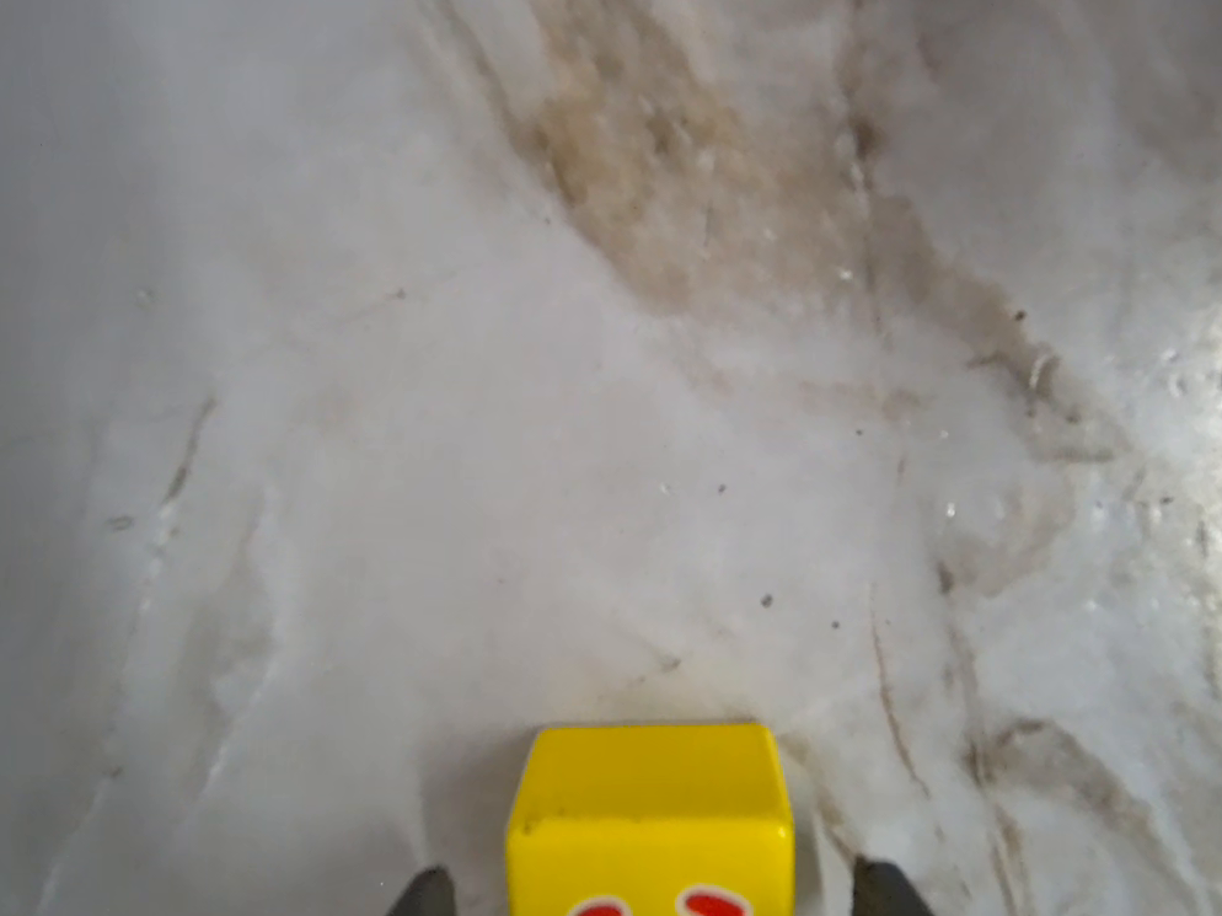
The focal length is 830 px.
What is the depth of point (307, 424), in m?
0.094
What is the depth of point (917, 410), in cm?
9.3
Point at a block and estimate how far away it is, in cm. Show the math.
Pixel: (650, 828)
Edges: (511, 905), (794, 901)
Apparent span = sqrt((794 - 511)**2 + (905 - 901)**2) = 283 px
True span ~ 2.8 cm
Depth = focal length * true span / apparent span = 830 * 2.8 / 283 = 8.2 cm
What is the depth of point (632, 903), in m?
0.083
